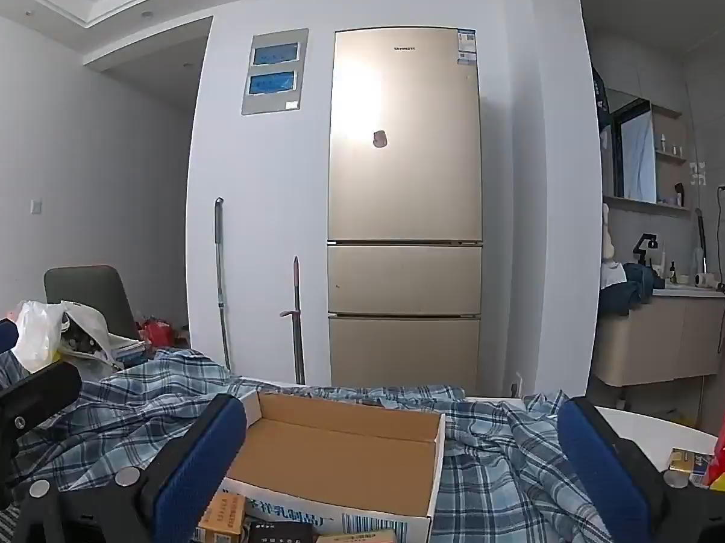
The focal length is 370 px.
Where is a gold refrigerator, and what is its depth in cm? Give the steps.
Pixel: (405, 245)
Edge pixels: (328, 208), (481, 210)
Apparent span = √((481 − 328)² + (210 − 208)²) = 153 px
Real span ≈ 50.9 cm
Distance = focal length × real span ÷ apparent span = 370 × 50.9 ÷ 153 = 123.1 cm
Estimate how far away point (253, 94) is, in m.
1.637
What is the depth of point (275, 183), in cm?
169.7
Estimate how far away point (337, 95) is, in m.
1.154
